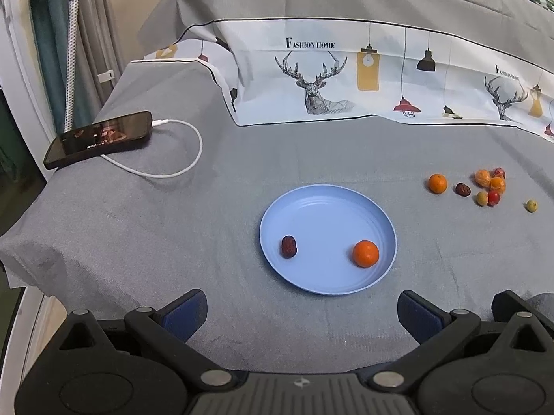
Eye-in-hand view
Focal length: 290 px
- When you look at this photo, can you tell me which of the two, the blue plate or the grey bench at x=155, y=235, is positioned farther away from the camera that took it?
= blue plate
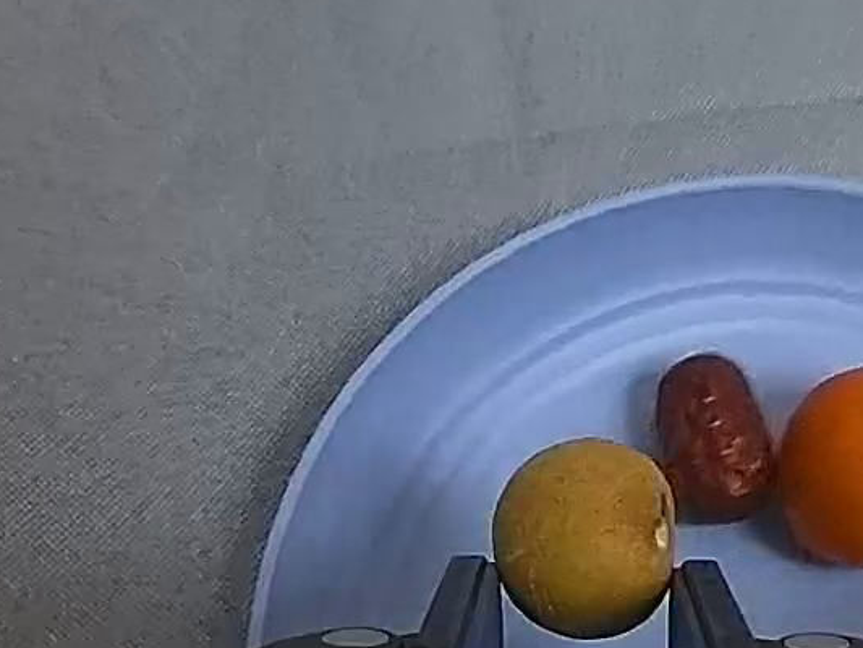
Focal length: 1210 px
- When you look at this photo, can you tell me which of the two, the light blue plate or the yellow-brown round fruit, is positioned farther away from the camera that took it?
= light blue plate
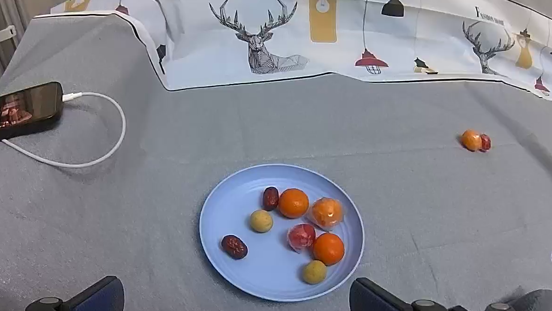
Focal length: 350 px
- When you look at this photo, can you tell me which of the two, the black phone or the small orange fruit at x=471, y=140, is positioned farther away from the camera that took it?
= small orange fruit
